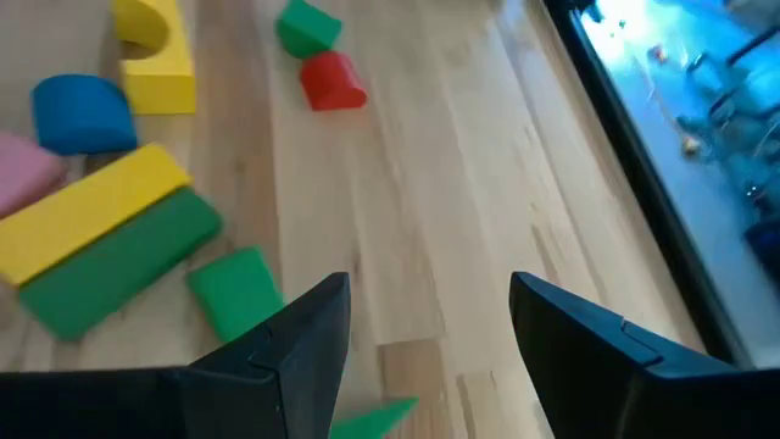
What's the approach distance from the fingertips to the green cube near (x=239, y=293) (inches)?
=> approx. 2.0 in
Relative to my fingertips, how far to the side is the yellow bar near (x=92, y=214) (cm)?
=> 13.8 cm left
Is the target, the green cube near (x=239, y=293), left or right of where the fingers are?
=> left
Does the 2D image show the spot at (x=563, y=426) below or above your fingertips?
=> below
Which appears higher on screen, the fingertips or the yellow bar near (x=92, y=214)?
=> the yellow bar near (x=92, y=214)
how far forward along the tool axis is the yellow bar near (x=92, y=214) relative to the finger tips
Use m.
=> approx. 0.057 m
